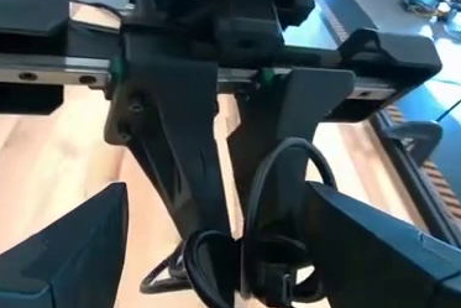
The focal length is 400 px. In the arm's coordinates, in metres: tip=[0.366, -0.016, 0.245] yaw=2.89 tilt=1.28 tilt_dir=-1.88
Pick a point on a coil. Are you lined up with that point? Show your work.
Coil: at (223, 262)
Going straight down, the gripper lands: below the picture
Gap right in the picture: about 0.006 m
Gap up in the picture: about -0.004 m
Picture right, in the arm's axes = (cos(yaw), sin(yaw)) = (cos(2.89), sin(2.89)) = (-0.969, 0.249)
Picture up, in the arm's axes = (-sin(yaw), cos(yaw)) = (-0.249, -0.969)
Move = gap right * picture right + gap up * picture up = 0.006 * (-0.969, 0.249) + (-0.004) * (-0.249, -0.969) = (-0.005, 0.005) m
Goal = tip + move = (0.366, -0.016) + (-0.005, 0.005) = (0.361, -0.011) m
Distance to move = sqrt((-0.005)^2 + 0.005^2) = 0.007 m
Lined up (within 0.02 m)? 0.007 < 0.02, so yes
